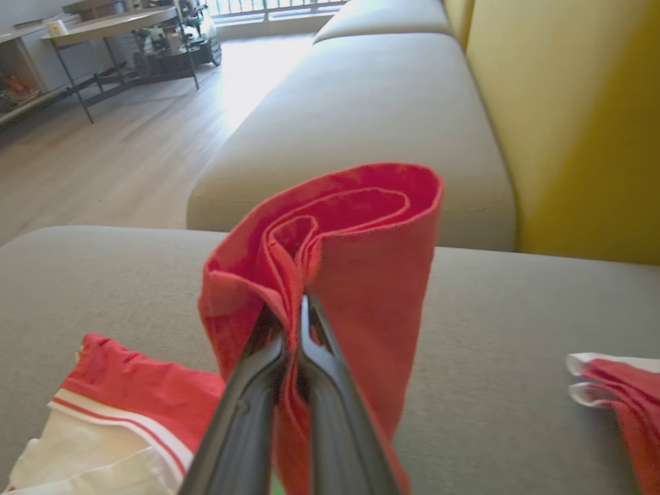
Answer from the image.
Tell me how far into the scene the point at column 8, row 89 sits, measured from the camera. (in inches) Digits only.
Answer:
72.2
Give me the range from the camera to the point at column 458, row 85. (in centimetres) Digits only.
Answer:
82.0
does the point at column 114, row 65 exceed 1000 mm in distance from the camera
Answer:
Yes
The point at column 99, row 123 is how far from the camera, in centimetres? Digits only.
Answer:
192.5
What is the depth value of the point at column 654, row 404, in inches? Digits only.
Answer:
8.2
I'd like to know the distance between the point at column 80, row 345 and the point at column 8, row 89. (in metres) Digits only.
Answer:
2.573
